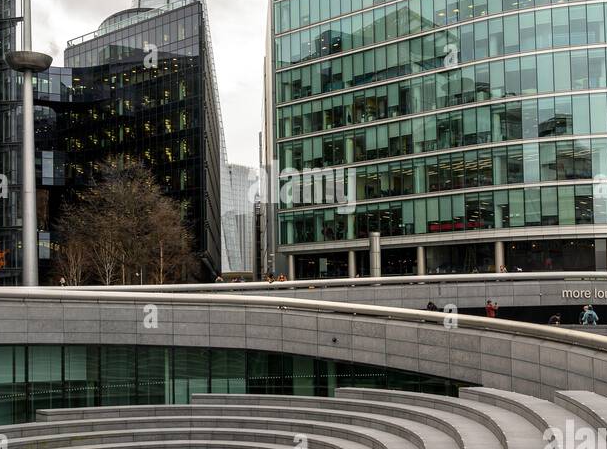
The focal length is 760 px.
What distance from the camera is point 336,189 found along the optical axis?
69802mm

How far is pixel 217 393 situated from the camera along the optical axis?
26250 millimetres

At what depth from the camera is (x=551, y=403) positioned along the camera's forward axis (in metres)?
17.1

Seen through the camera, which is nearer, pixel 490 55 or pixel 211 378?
pixel 211 378

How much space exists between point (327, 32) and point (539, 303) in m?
42.9

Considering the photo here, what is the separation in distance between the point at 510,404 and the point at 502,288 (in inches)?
750

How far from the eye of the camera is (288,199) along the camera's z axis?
72.8 meters

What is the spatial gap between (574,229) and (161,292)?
121 ft

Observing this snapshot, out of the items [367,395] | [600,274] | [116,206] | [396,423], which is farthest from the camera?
[116,206]

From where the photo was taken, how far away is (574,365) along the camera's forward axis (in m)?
18.1

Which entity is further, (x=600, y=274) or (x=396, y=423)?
(x=600, y=274)

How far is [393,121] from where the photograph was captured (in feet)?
220

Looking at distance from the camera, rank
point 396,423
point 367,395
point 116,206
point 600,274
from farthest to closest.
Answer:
point 116,206
point 600,274
point 367,395
point 396,423

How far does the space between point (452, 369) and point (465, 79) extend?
45027 millimetres

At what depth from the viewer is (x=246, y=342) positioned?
86.2 ft

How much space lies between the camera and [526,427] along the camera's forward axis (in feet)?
49.9

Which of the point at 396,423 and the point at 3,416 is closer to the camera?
the point at 396,423

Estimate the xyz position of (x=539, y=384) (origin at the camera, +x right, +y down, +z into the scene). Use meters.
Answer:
(6.01, 4.08, 19.43)

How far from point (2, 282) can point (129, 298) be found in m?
41.6

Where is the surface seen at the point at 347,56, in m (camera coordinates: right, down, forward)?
(4.02, -15.33, 70.02)

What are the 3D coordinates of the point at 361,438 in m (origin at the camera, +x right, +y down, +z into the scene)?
(1.49, 5.52, 19.64)

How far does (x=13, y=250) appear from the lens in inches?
2578

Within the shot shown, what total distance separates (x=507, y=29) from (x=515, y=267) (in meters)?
19.0
